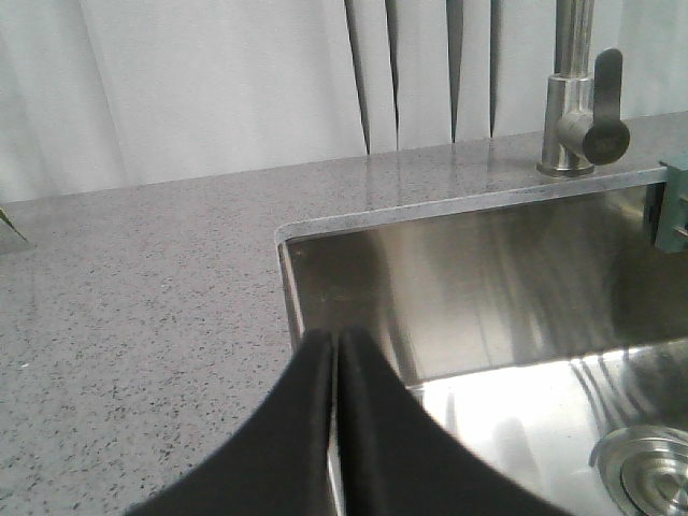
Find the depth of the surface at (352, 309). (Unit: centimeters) Depth: 49.5cm.
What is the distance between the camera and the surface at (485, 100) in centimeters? Depth: 61.9cm.
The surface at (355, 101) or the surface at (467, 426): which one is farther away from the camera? Farther: the surface at (355, 101)
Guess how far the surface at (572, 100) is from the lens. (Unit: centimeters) The camera is 47.4cm from the surface at (572, 100).
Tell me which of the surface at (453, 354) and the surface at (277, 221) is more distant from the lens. The surface at (453, 354) is the farther one.
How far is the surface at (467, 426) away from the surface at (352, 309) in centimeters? About 15.2cm.
